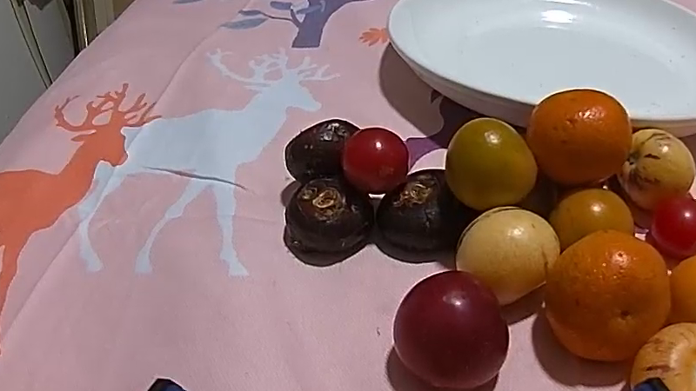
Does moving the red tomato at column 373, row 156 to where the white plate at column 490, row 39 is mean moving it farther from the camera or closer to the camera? Farther
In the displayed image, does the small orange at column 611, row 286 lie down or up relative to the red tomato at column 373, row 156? Down
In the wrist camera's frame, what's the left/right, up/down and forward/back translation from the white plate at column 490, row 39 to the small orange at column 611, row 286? 0.5 cm right, 16.7 cm down, 21.6 cm back
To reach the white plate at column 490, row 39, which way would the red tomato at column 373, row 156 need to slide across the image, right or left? Right
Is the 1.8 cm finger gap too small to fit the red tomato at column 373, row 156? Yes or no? Yes
